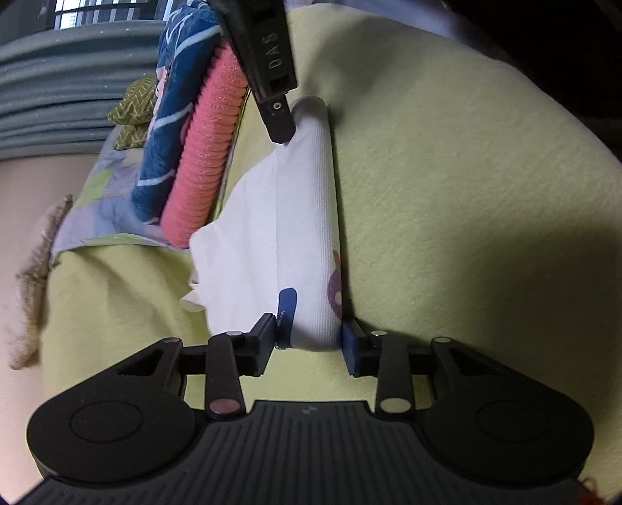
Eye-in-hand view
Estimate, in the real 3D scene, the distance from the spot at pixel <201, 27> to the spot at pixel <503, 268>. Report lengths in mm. Around 473 mm
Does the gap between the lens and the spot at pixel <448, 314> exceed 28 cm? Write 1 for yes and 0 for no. 0
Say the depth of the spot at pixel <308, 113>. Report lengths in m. Around 0.185 m
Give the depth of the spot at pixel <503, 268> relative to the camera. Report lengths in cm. Around 9.8 cm
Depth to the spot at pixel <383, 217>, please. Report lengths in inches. Around 6.2 in
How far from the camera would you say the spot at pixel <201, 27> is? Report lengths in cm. Around 32.0 cm
